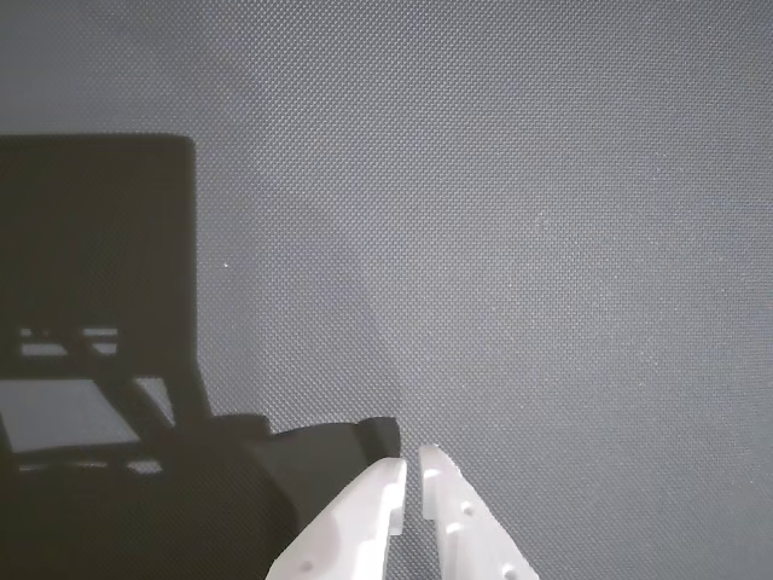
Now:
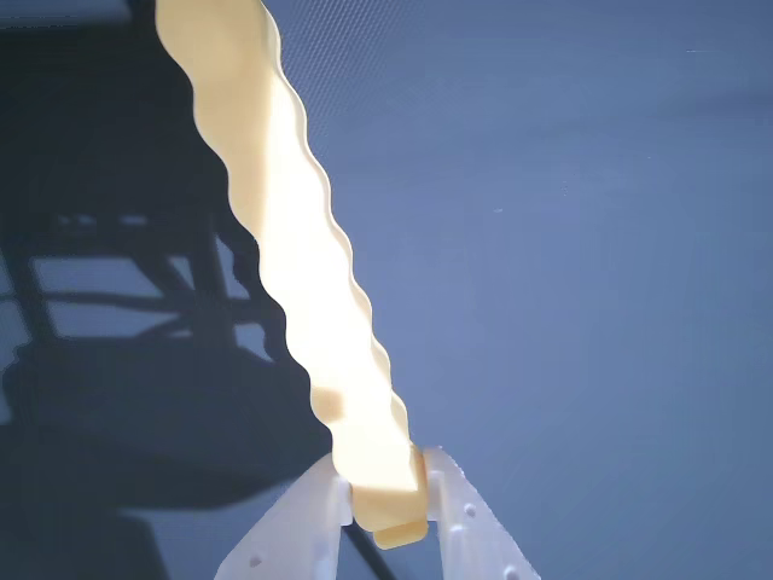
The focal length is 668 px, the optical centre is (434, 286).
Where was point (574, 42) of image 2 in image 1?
out of view
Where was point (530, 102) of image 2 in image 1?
out of view
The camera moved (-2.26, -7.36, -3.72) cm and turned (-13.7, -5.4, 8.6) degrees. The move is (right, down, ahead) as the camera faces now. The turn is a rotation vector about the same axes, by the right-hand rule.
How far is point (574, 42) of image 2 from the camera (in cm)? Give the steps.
In image 1: out of view, so can't triangulate
Estimated depth: about 13.2 cm
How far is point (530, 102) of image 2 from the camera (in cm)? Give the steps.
In image 1: out of view, so can't triangulate
Estimated depth: about 13.7 cm
